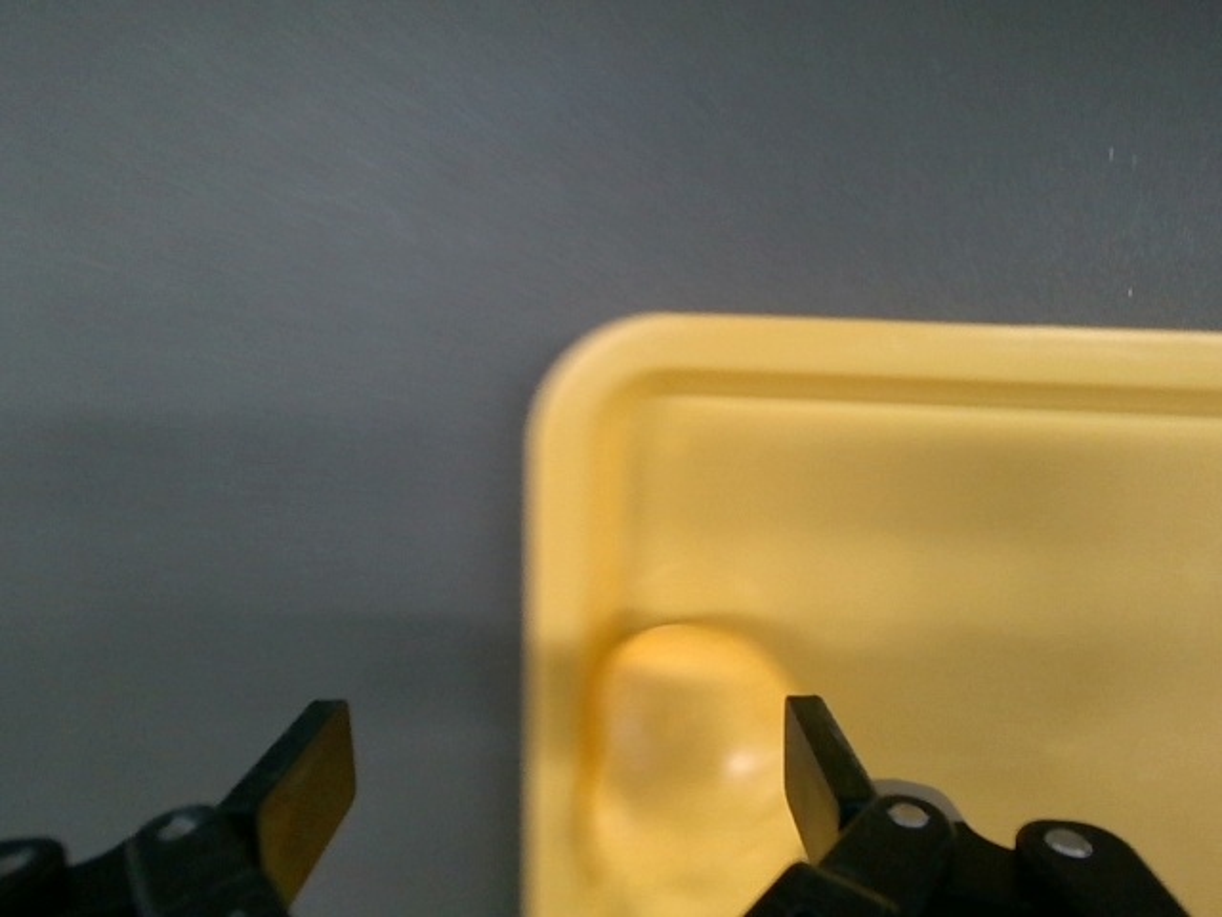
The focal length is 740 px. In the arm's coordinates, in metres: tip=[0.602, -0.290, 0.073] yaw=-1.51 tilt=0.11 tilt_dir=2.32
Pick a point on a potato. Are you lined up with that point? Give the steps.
Potato: at (692, 753)
Going straight down, the gripper lands at: (599, 645)
Error right in the picture ≈ 0.027 m
Error up in the picture ≈ -0.018 m
Picture right, in the arm's axes = (cos(yaw), sin(yaw)) = (cos(-1.51), sin(-1.51)) = (0.061, -0.998)
Picture up, in the arm's axes = (-sin(yaw), cos(yaw)) = (0.998, 0.061)
Move = error right · picture right + error up · picture up = 0.027 · (0.061, -0.998) + (-0.018) · (0.998, 0.061) = (-0.016, -0.028) m
New position = tip + move = (0.602, -0.290) + (-0.016, -0.028) = (0.586, -0.318) m
Distance to move = √((-0.016)² + (-0.028)²) = 0.032 m
Lined up (within 0.02 m)? 0.032 ≥ 0.02, so no
